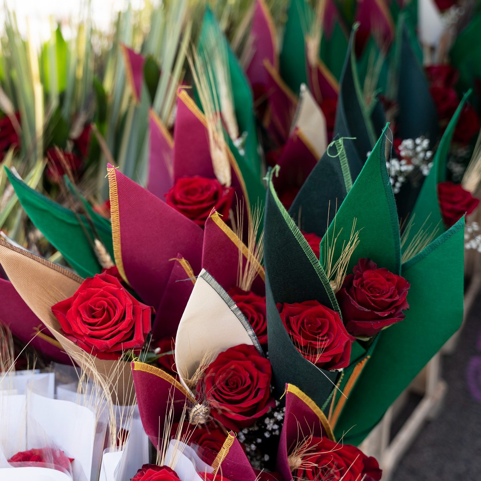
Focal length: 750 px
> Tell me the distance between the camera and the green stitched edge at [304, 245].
0.51 metres
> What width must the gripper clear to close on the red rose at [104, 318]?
0.07 metres
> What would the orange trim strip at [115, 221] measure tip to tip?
0.09 metres
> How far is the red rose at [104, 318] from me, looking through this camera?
0.53 metres
